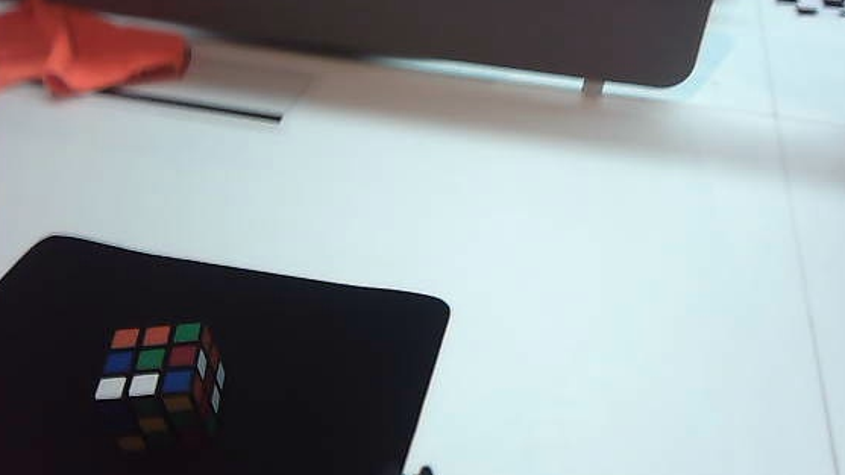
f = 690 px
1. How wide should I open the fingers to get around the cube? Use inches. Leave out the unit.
3.2
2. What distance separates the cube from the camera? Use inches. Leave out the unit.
16.6
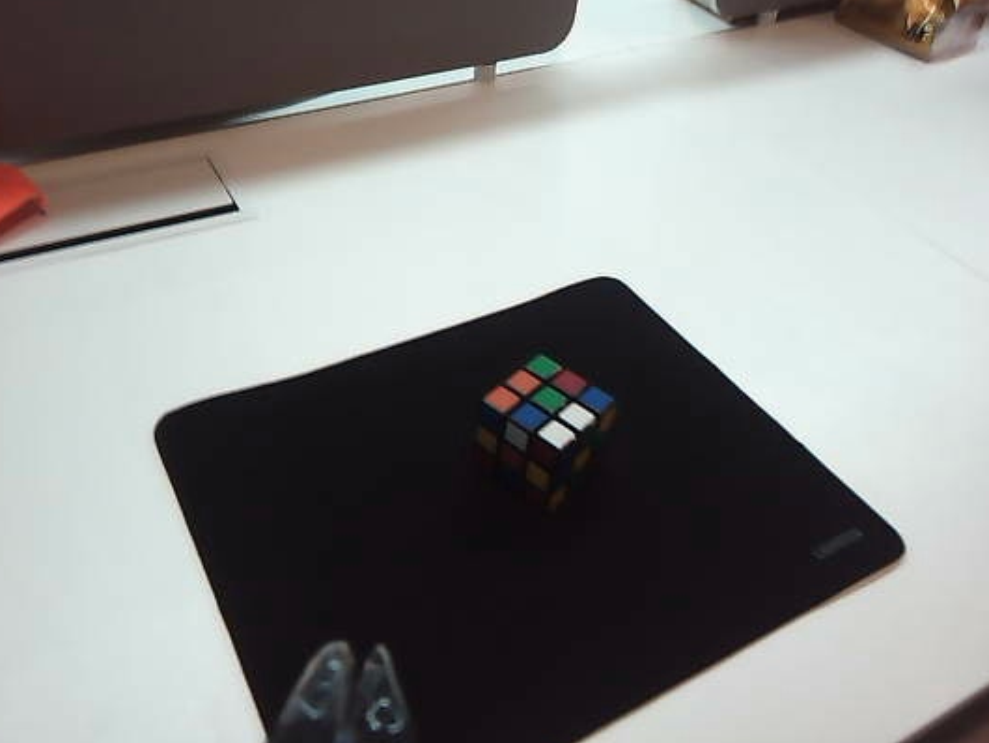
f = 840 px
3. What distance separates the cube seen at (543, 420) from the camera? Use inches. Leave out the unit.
18.5
